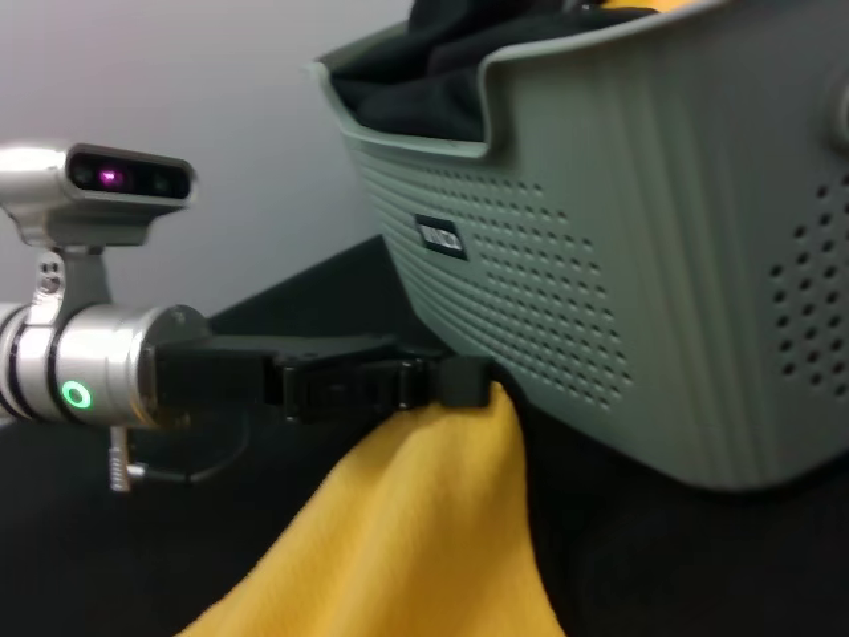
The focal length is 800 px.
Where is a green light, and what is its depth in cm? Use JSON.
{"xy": [77, 397], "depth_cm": 31.7}
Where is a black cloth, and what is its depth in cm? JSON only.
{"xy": [411, 85], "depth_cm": 36.0}
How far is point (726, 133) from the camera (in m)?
0.238
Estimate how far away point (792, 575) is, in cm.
27.8
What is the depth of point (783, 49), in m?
0.230
